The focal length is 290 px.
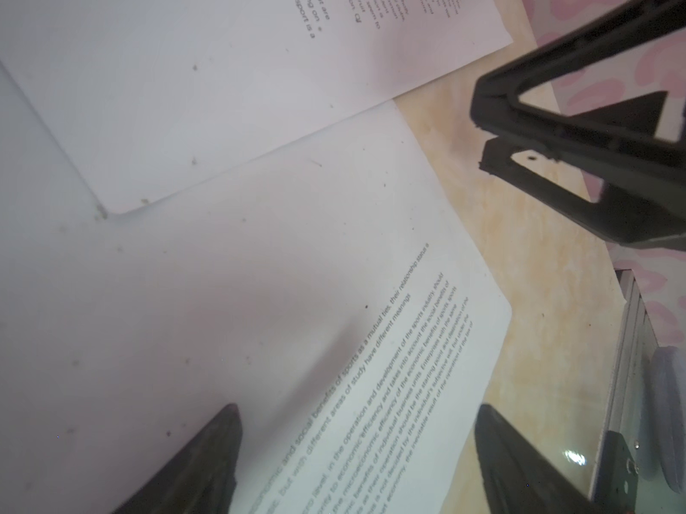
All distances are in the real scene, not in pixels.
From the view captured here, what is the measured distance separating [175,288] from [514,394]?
0.697ft

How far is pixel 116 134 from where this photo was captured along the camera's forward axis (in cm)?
8.8

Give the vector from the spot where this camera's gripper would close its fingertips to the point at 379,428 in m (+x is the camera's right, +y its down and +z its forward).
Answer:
(0.013, 0.022, 0.035)

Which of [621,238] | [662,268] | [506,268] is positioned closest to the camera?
[621,238]

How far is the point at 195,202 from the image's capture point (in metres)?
0.097

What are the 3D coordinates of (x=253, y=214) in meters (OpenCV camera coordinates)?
(-0.032, -0.014, 0.107)

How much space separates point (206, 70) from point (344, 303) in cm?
9.5

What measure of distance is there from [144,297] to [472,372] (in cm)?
16.7

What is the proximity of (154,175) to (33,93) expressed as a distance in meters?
0.031

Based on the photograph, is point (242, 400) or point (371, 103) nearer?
point (242, 400)

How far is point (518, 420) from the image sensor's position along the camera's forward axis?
0.193 metres

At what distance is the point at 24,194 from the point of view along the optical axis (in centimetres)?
7.7

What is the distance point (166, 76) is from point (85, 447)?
0.103 meters

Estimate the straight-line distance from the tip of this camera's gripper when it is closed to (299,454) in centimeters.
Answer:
3.1

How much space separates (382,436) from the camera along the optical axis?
13.0 centimetres

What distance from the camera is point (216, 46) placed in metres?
0.105

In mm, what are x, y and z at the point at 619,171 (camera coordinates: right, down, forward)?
(81, -23, 81)

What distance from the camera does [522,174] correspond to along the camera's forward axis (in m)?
0.152

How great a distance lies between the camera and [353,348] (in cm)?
12.5

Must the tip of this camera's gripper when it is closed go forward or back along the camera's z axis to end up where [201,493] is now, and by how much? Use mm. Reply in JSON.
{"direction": "back", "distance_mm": 19}

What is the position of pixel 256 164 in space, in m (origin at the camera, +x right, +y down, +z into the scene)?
(-0.032, -0.032, 0.109)

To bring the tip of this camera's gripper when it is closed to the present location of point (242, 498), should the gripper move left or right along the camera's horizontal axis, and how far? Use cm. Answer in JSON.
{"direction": "left", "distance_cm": 3.7}

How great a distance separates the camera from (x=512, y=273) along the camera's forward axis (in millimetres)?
204

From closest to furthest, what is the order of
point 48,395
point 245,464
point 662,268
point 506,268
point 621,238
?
point 48,395, point 245,464, point 621,238, point 506,268, point 662,268

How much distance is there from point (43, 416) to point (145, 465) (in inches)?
1.10

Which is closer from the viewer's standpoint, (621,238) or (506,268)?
(621,238)

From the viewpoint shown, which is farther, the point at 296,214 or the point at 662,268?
the point at 662,268
